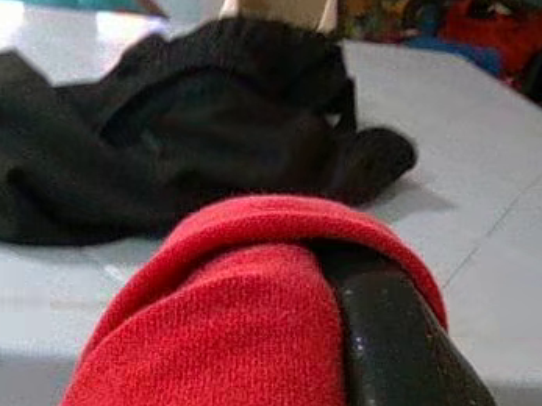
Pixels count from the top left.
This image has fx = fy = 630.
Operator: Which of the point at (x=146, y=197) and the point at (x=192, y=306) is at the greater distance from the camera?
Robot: point at (x=146, y=197)
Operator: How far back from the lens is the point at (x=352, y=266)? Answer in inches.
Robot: 3.0
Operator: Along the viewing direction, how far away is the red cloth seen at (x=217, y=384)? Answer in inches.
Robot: 2.3
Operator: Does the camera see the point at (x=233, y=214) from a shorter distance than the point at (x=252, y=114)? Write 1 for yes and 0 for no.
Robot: 1
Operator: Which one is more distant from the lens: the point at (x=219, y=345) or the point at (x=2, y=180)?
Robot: point at (x=2, y=180)
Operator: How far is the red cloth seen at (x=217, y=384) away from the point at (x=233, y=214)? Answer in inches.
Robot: 1.0
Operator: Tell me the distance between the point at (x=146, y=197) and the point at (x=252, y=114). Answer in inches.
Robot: 3.9
